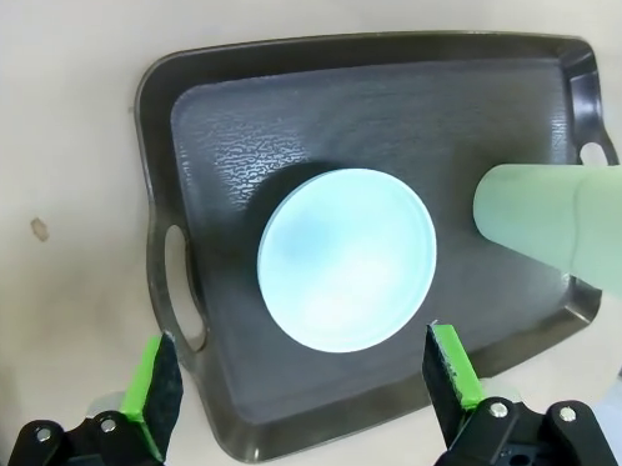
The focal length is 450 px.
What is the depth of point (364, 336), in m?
0.277
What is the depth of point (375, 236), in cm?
26.9
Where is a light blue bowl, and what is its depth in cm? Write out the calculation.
Pixel: (346, 259)
Opposite edges: (347, 169), (347, 352)
Span in the image = 352 - 169 = 183 px
Actual span ≈ 11.3 cm
Depth = focal length · actual span / span in the image = 450 · 11.3 / 183 = 27.8 cm
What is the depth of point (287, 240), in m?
0.250
